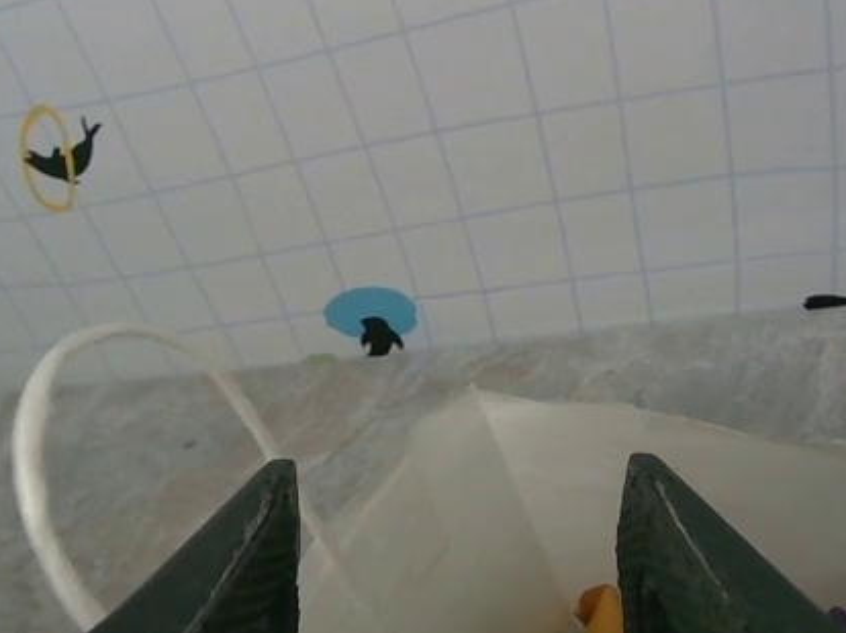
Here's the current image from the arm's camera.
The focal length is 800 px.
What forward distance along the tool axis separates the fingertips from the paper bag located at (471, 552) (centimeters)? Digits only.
12.2
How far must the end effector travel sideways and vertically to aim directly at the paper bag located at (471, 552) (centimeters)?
right by 0.5 and down by 15.1
